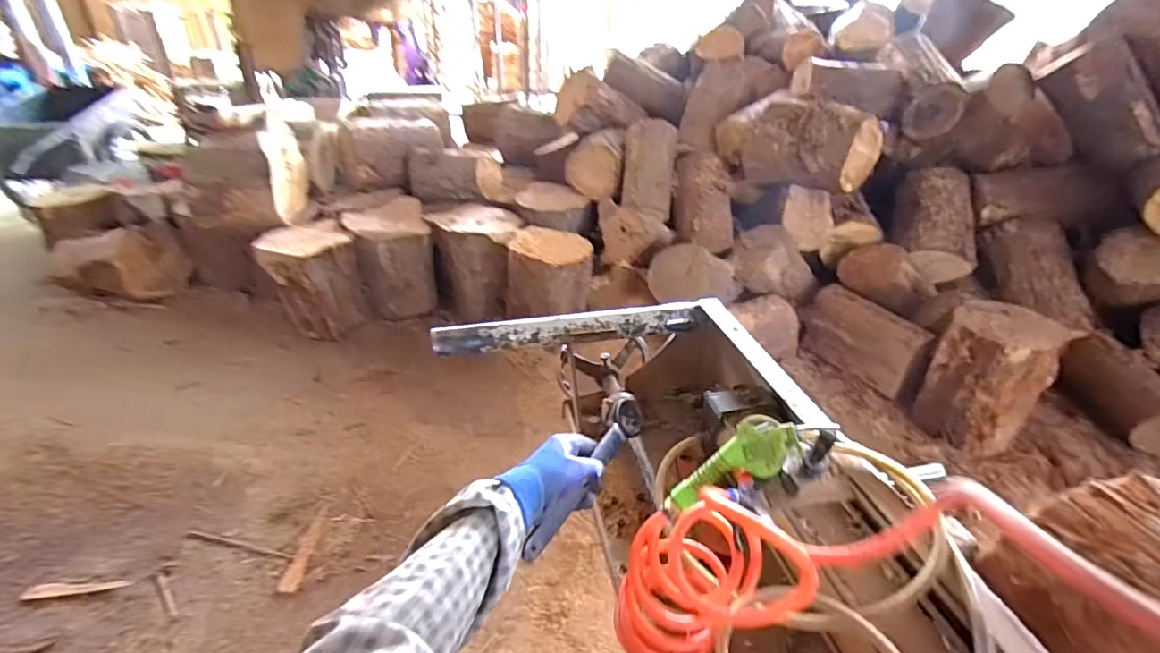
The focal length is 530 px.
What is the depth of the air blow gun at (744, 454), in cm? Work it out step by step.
Edge pixels: (671, 489), (832, 447)
Actual size: about 16.9 cm
Size in the image = sqrt((832 - 671)^2 + (489 - 447)^2) = 166 px
Depth = focal length * actual size / size in the image = 530 * 16.9 / 166 = 54.0 cm
